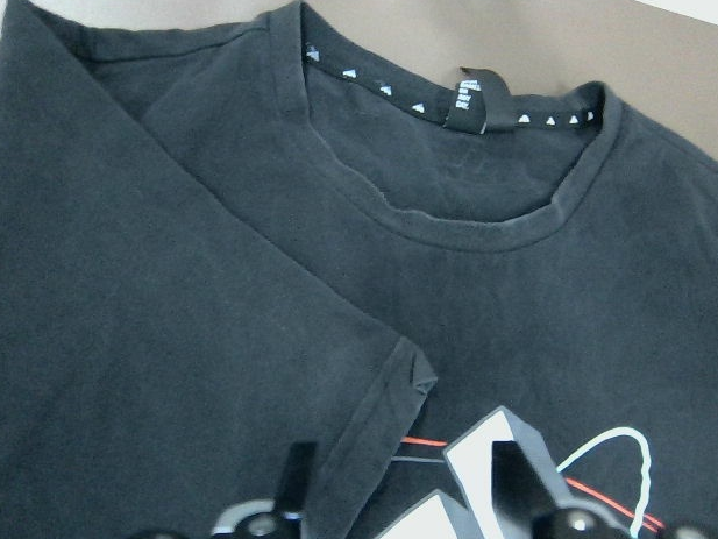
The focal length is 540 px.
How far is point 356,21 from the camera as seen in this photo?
32.3 cm

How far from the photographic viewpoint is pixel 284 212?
0.831 ft

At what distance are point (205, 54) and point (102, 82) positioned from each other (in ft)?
0.165

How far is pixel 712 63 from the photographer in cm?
40.9

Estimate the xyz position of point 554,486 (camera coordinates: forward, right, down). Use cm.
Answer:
(11.4, 4.1, 4.6)

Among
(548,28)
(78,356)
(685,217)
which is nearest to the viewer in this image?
(78,356)

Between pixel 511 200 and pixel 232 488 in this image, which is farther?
pixel 511 200

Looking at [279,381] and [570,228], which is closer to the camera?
[279,381]

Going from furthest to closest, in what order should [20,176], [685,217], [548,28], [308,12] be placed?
[548,28]
[685,217]
[308,12]
[20,176]

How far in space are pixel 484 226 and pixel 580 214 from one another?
0.217 feet

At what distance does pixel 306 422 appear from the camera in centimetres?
22.1

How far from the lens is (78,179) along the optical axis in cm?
22.6

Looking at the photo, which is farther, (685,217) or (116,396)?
(685,217)

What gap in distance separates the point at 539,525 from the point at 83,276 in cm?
18.3

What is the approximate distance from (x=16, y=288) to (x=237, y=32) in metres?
0.162

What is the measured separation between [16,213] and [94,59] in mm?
86

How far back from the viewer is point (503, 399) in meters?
0.258

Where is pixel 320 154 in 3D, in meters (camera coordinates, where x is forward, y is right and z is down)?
(0.271, -0.019, -0.058)

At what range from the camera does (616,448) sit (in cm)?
26.4

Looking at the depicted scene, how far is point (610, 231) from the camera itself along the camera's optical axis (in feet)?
1.033

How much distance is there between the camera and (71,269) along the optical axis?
210 mm

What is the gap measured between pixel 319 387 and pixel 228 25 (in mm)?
189

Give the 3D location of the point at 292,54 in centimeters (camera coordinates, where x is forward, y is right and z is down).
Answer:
(27.8, -3.4, -11.0)
